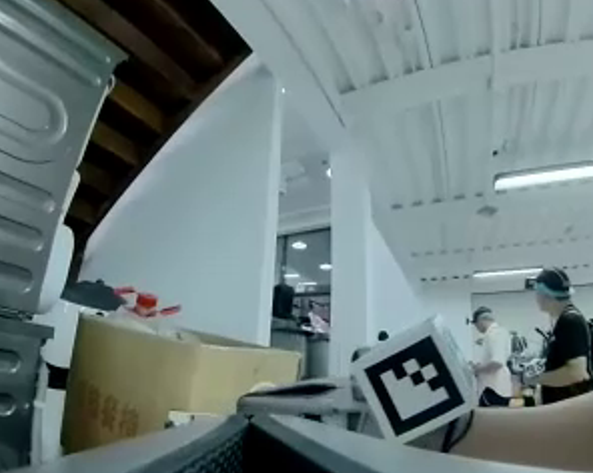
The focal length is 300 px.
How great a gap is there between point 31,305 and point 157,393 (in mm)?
349

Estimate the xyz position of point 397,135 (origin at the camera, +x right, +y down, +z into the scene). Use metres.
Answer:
(0.900, -0.894, 2.635)

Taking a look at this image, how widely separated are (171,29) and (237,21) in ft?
1.222

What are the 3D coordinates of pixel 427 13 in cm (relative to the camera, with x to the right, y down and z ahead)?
(81.2, -132.8, 158.2)

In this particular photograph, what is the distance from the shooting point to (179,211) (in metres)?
1.702

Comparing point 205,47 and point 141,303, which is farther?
point 205,47

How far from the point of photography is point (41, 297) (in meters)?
0.526

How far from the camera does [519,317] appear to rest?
13.688 ft

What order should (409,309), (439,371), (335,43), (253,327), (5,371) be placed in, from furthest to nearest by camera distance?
(409,309), (335,43), (253,327), (5,371), (439,371)

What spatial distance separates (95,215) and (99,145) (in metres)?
0.588

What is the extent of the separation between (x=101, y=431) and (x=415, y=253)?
16.222ft

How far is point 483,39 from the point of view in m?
1.685

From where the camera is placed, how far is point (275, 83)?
1736mm

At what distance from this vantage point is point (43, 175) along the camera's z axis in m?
0.554

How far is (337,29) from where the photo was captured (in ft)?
5.656

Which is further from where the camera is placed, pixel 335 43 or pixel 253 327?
pixel 335 43

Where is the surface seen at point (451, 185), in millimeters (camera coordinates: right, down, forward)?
(1734, -585, 3288)

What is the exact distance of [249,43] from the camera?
1.522m

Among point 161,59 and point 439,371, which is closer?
point 439,371

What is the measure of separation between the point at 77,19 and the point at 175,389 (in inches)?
41.96

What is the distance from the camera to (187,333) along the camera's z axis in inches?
45.50

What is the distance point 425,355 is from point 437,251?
4.917 metres

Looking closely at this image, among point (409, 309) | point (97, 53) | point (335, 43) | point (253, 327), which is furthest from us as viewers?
point (409, 309)
